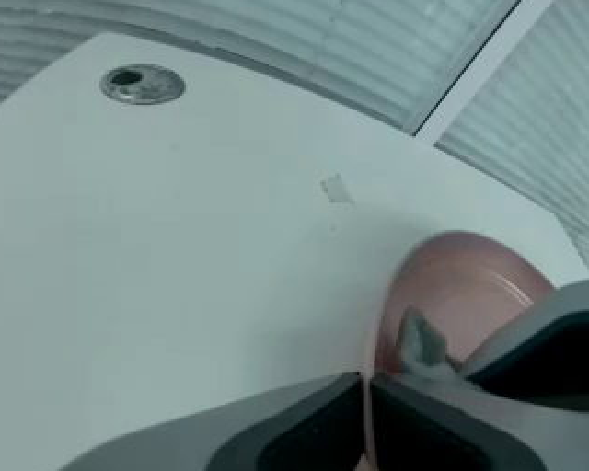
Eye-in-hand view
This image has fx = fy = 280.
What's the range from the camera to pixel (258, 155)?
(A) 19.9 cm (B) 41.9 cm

A

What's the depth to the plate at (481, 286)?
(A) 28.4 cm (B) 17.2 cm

B

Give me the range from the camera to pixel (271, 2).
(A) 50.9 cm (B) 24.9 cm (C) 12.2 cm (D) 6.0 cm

B

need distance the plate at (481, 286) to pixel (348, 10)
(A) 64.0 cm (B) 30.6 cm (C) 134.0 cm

B

